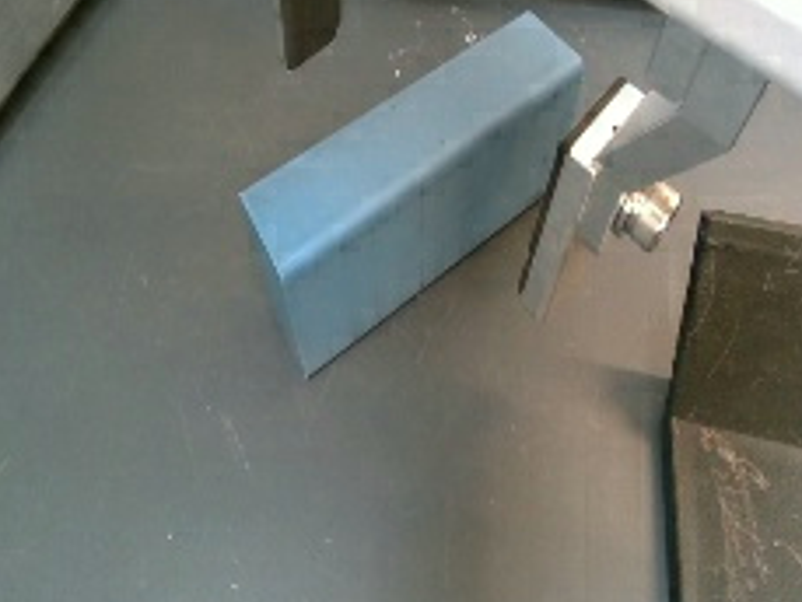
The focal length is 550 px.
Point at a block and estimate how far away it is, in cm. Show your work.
Pixel: (365, 218)
Opposite edges: (368, 117), (469, 251)
Size in pixels = √((469 − 368)² + (251 − 117)²) = 168 px
Real size ≈ 4.6 cm
Depth = focal length × real size ÷ size in pixels = 550 × 4.6 ÷ 168 = 15.1 cm
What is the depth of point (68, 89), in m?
0.232
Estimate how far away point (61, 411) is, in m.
0.160
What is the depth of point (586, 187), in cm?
11.0
